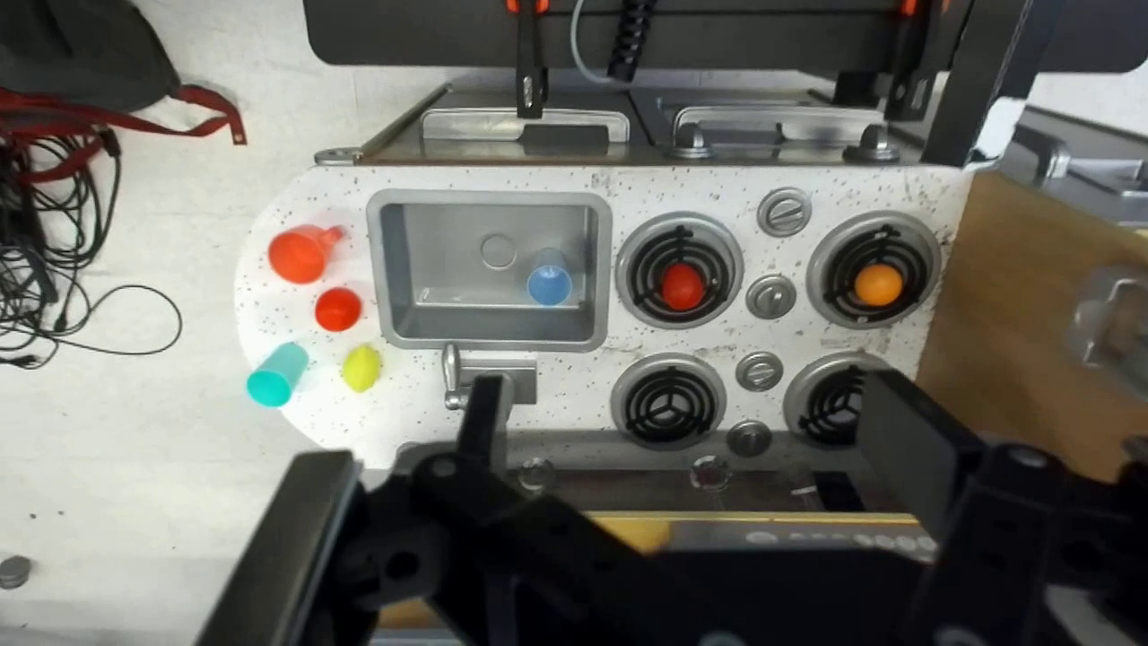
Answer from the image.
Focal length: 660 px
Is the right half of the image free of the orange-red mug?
yes
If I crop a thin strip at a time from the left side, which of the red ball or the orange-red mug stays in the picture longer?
the red ball
